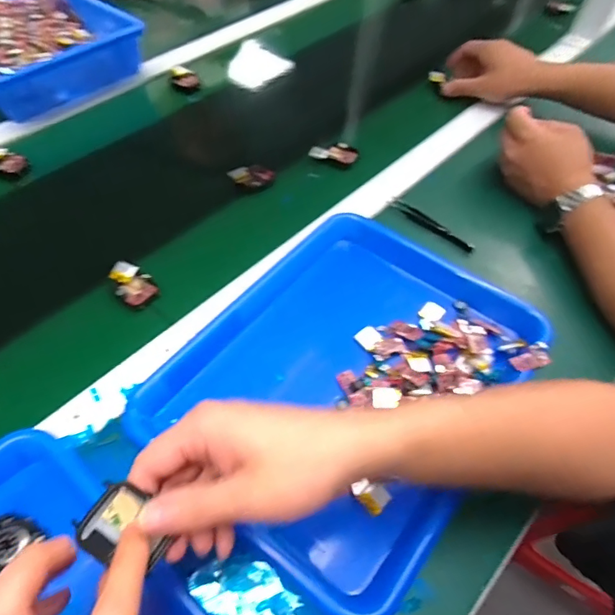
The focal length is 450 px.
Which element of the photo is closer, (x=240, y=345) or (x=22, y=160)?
(x=240, y=345)

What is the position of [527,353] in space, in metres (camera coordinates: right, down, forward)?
(0.191, 0.043, 0.414)

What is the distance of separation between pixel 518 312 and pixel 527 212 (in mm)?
178

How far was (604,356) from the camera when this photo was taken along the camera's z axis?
1.558 feet

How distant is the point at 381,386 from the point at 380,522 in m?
0.113

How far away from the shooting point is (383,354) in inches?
16.59

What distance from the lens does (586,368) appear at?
48.6 cm

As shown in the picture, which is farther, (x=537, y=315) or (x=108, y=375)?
(x=537, y=315)

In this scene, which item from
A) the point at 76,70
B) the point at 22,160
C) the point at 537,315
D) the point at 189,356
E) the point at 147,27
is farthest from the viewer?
the point at 147,27

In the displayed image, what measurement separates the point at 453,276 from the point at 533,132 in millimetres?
207

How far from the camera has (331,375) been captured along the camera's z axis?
41.1 centimetres

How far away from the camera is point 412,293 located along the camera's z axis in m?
0.472

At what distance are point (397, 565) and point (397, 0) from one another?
105.0 cm

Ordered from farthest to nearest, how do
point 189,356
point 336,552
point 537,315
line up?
1. point 537,315
2. point 189,356
3. point 336,552

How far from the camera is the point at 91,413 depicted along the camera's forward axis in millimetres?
364

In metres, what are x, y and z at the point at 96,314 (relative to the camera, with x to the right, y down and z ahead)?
(-0.207, 0.008, 0.421)

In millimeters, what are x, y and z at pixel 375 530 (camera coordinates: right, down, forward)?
(51, 169, 329)

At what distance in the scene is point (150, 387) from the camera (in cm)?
35.7

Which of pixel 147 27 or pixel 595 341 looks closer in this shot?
pixel 595 341

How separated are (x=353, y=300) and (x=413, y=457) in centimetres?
24.5

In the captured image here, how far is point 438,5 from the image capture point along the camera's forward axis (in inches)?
74.34

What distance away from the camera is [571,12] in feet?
2.969

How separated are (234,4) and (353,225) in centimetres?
104.8
